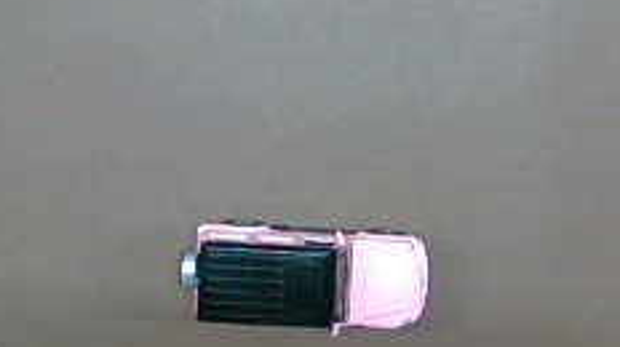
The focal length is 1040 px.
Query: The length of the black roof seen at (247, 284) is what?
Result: Roughly 2.8in at its longest.
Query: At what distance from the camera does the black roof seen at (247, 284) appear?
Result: Roughly 21.4in from the viewpoint.
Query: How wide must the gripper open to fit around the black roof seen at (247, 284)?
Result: 1.6in wide.
